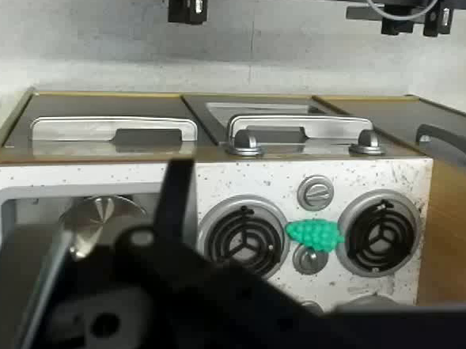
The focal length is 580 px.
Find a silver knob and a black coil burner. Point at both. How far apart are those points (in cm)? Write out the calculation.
Silver knob: pixel (316, 191), depth ≈ 80.4 cm
Black coil burner: pixel (245, 239), depth ≈ 79.1 cm
Gap in the image plane ≈ 11.6 cm
Depth gap = 80.4 − 79.1 = 1.3 cm
Total distance = √(gap in the image plane² + depth gap²) = √(11.6² + 1.3²) = 11.7 cm
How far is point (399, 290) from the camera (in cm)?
86.8
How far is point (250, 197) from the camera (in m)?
0.785
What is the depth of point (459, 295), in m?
0.776
